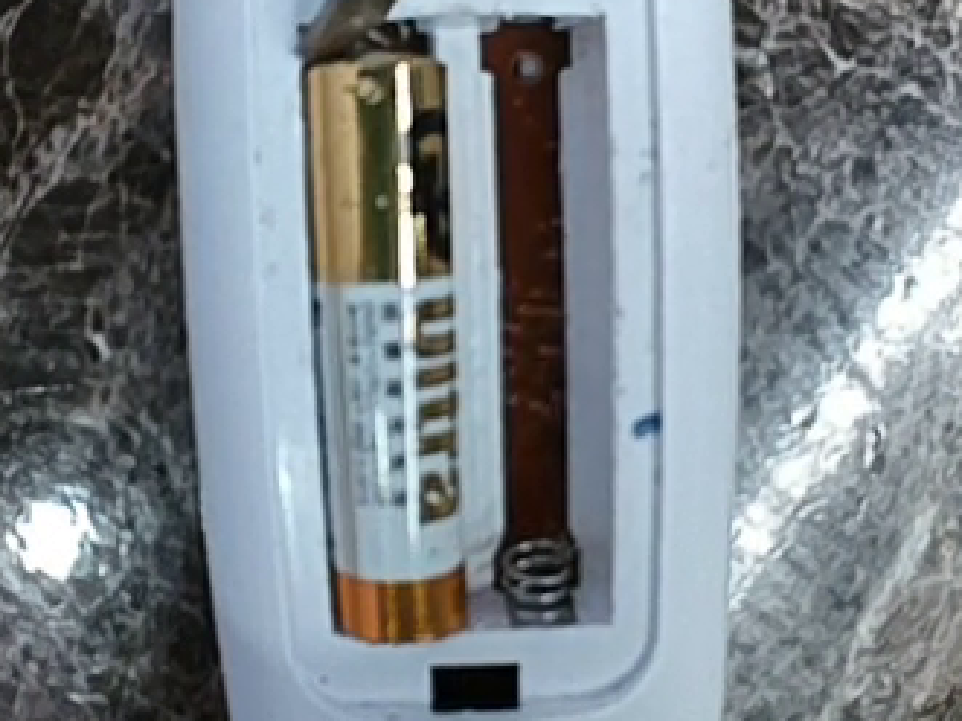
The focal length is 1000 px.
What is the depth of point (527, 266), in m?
0.07
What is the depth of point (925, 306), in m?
0.10
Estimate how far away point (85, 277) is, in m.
0.09
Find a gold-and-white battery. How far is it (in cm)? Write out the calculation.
Location: (387, 335)
Edges: (372, 53), (405, 639)
Span in the image = sqrt((405 - 372)^2 + (639 - 53)^2) = 587 px
True span ≈ 4.2 cm
Distance = focal length * true span / span in the image = 1000 * 4.2 / 587 = 7.2 cm
